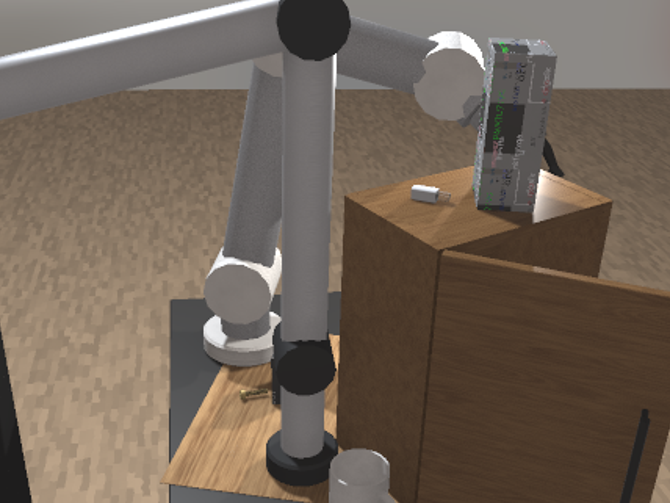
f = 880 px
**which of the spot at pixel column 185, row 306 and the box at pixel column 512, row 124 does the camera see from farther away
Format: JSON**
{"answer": "spot at pixel column 185, row 306"}

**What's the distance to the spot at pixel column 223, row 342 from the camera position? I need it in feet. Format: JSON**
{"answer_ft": 4.6}

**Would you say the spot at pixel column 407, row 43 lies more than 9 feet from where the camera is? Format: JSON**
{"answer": false}

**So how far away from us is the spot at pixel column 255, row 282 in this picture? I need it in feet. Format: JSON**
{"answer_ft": 4.4}

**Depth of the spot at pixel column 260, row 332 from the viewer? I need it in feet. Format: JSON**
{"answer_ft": 4.7}

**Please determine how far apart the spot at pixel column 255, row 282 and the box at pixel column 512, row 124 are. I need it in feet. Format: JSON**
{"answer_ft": 1.7}

